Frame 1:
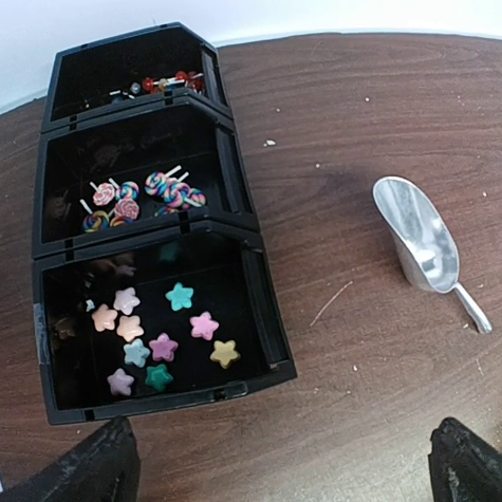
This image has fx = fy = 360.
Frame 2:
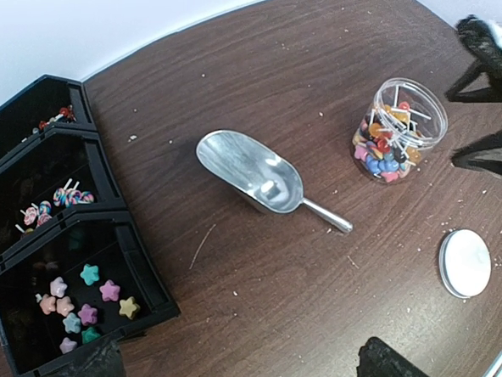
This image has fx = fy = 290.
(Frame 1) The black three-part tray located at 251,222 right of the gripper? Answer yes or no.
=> no
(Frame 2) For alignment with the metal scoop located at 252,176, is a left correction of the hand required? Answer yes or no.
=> no
